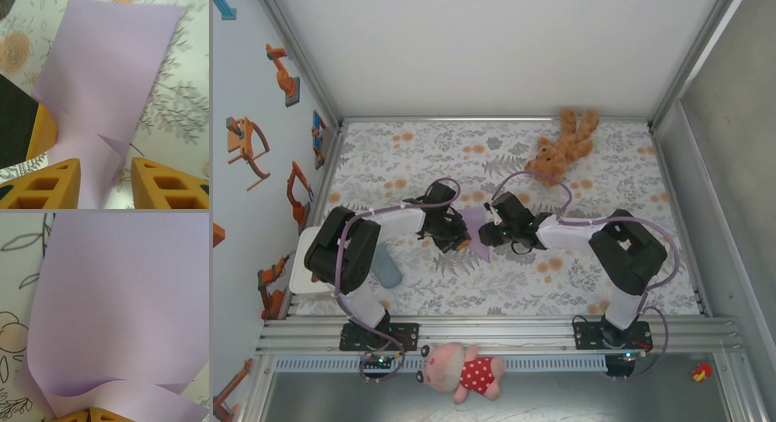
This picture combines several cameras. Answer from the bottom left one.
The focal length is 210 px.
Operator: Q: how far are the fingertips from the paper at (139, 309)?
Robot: 54 millimetres
